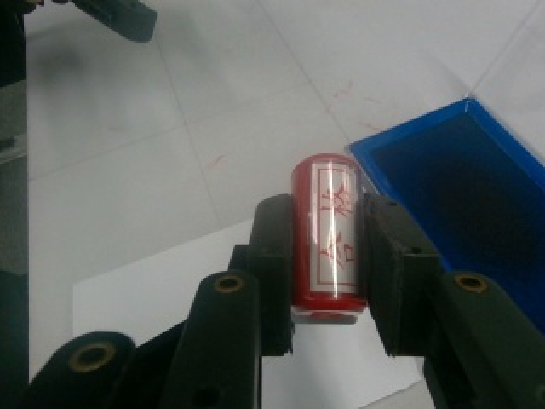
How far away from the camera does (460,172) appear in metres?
0.189

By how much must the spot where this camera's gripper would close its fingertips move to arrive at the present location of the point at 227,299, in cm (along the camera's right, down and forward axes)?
(-2.3, 1.0, -4.6)

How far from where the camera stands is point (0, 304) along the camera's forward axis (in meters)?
0.291

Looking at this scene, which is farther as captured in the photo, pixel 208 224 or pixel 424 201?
pixel 208 224

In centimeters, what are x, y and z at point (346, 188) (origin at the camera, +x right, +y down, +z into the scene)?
(1.9, -0.4, 9.5)

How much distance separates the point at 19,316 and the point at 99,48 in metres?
0.216

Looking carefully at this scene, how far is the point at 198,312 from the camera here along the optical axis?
0.063 m

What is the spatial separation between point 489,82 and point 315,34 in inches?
5.15

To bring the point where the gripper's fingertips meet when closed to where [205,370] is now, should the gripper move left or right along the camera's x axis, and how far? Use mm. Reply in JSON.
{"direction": "left", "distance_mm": 25}

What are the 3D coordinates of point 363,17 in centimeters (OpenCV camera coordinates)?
(7.3, -14.9, 29.0)

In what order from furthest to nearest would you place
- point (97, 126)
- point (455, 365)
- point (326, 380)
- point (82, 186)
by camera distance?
1. point (97, 126)
2. point (82, 186)
3. point (326, 380)
4. point (455, 365)

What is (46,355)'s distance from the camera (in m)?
0.185

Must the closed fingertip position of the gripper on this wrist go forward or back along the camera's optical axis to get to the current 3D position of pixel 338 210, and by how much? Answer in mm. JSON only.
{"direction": "back", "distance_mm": 19}

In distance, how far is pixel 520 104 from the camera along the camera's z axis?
0.226 metres

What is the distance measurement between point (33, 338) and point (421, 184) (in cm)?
21.1

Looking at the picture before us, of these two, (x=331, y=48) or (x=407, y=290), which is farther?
(x=331, y=48)

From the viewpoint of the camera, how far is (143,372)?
63 millimetres

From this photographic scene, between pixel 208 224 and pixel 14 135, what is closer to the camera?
pixel 208 224

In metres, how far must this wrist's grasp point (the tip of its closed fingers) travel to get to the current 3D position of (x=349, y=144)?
0.128

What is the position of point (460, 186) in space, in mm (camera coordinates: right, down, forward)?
(97, -9, 186)

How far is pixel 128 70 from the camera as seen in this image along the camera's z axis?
28.9cm

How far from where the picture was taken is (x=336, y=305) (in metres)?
0.086

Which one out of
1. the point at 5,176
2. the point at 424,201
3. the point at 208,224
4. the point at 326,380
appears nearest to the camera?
the point at 326,380

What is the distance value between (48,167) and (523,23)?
0.352 meters

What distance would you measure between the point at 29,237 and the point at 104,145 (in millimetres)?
72

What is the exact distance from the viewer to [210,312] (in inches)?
2.46

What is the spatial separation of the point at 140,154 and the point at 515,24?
0.940 feet
